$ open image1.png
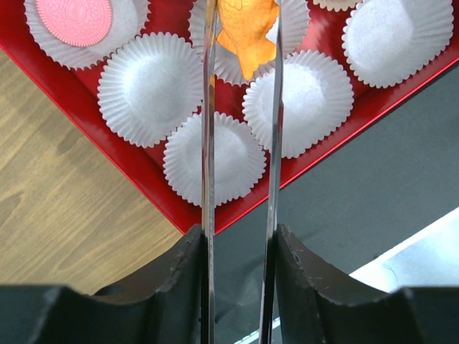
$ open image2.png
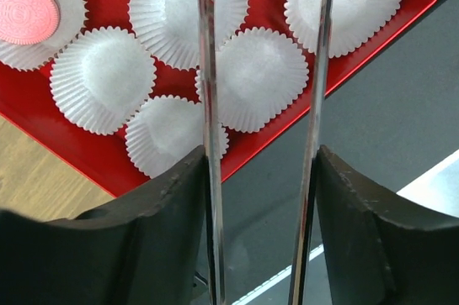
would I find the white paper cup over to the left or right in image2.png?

Left.

